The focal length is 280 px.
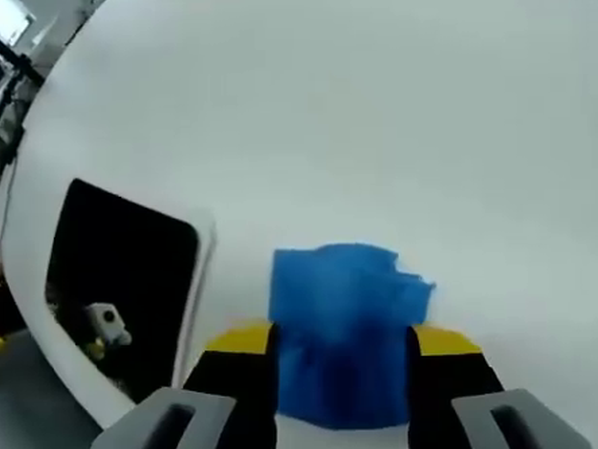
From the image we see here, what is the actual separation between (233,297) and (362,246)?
89 mm

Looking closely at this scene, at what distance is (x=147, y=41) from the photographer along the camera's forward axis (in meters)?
0.297

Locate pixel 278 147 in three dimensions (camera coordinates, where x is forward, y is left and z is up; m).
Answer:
(0.192, 0.015, 0.053)

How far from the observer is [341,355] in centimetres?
12.9

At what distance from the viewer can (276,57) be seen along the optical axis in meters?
0.216

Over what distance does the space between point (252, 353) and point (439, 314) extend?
10.9 centimetres

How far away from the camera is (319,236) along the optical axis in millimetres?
169

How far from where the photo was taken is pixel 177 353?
17.2 cm

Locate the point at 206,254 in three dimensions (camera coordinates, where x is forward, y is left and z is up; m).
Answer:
(0.185, 0.062, -0.021)

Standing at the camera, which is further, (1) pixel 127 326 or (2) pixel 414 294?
(1) pixel 127 326

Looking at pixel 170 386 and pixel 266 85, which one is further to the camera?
pixel 266 85

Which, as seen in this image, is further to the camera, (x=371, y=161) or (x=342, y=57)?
(x=342, y=57)

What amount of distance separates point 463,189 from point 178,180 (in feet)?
0.674

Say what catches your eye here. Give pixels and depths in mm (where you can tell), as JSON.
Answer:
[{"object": "blue cloth", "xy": [340, 309], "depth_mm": 134}, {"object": "mirror", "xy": [124, 277]}, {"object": "worktop", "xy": [420, 73], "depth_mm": 177}]

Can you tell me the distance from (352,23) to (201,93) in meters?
0.152

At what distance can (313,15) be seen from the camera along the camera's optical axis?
22.1 centimetres

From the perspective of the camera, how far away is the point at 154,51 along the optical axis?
0.921 feet

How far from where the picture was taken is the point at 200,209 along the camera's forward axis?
19.7 cm
